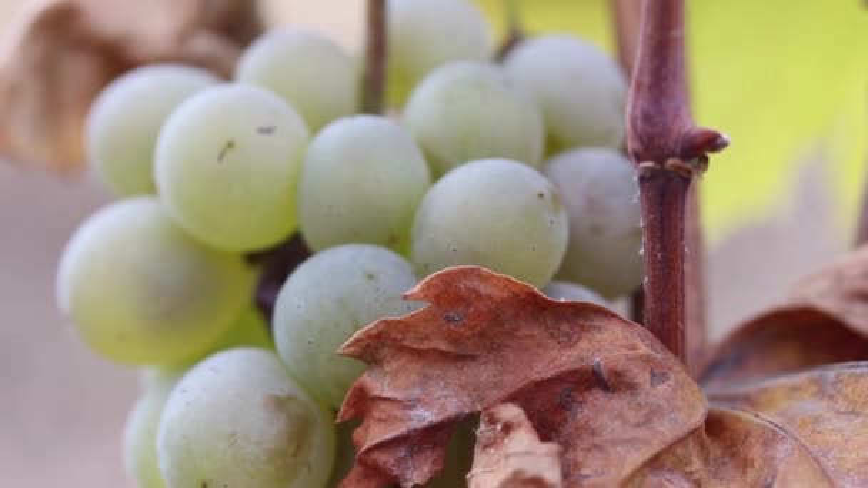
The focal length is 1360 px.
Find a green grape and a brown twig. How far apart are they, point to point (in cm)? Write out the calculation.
Green grape: pixel (147, 286), depth ~ 11.8 cm
Brown twig: pixel (694, 283), depth ~ 12.7 cm
Difference in the image plane ~ 4.9 cm
Depth difference = 12.7 - 11.8 = 0.9 cm
Straight-line distance = sqrt(difference in the image plane**2 + depth difference**2) = sqrt(4.9**2 + 0.9**2) = 5.0 cm
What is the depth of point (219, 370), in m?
0.105
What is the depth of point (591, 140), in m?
0.123
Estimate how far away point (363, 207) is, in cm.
10.7
